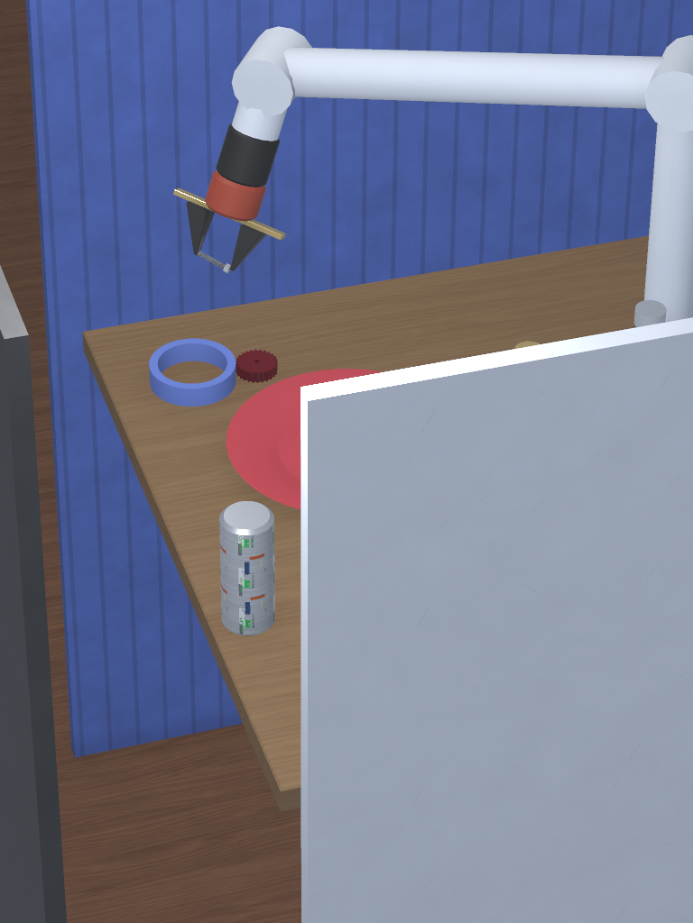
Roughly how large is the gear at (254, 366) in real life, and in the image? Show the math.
Real span ≈ 4.5 cm
Edge pixels: (235, 366), (277, 366)
Span in the image = 277 - 235 = 42 px
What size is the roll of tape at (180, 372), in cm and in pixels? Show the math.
Real span ≈ 9.4 cm
Edge pixels: (149, 372), (235, 372)
Span in the image = 235 - 149 = 86 px
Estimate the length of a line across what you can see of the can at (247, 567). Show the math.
Real span ≈ 5.2 cm
Edge pixels: (221, 568), (274, 567)
Span in the image = sqrt((274 - 221)^2 + (568 - 567)^2) = 53 px
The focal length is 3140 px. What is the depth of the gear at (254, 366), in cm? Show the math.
Depth = focal length * real span / span in the image = 3140 * 4.5 / 42 = 336.4 cm
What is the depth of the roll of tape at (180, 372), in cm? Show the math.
Depth = focal length * real span / span in the image = 3140 * 9.4 / 86 = 343.2 cm
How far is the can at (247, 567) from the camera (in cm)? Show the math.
Depth = focal length * real span / span in the image = 3140 * 5.2 / 53 = 308.1 cm
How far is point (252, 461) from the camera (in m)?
3.304
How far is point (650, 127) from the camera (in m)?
3.764
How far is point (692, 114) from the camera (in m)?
3.124
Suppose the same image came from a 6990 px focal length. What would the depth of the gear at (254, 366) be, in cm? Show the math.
Depth = focal length * real span / span in the image = 6990 * 4.5 / 42 = 748.9 cm
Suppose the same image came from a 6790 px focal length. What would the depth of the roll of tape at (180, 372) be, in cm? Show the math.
Depth = focal length * real span / span in the image = 6790 * 9.4 / 86 = 742.2 cm
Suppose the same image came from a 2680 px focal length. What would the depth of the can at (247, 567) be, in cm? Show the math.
Depth = focal length * real span / span in the image = 2680 * 5.2 / 53 = 262.9 cm
